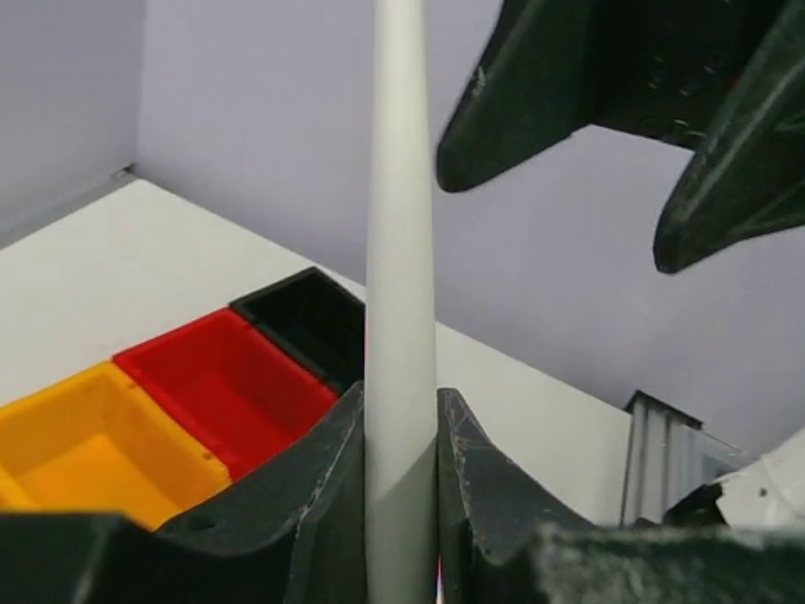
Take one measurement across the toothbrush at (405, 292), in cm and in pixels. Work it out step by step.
True size ~ 1.1 cm
Edges: (368, 292), (432, 292)
Size in the image = 432 - 368 = 64 px
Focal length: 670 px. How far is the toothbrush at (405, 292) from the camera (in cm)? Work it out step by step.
Distance = focal length * true size / size in the image = 670 * 1.1 / 64 = 11.5 cm
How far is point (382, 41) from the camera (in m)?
0.12
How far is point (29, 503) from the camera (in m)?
0.42
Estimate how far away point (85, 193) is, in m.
0.82
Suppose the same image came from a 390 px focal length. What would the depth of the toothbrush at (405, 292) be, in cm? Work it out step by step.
Distance = focal length * true size / size in the image = 390 * 1.1 / 64 = 6.7 cm
